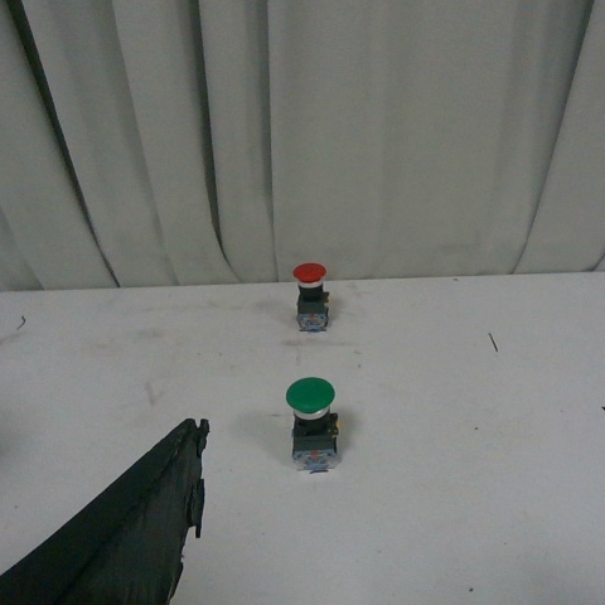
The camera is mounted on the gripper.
how far do the fingers have to go forward to get to the green button
A) 0.490 metres
B) 0.230 metres
Answer:
B) 0.230 metres
Do you need to move left to be aligned with the green button?
A) No
B) Yes
Answer:
B) Yes
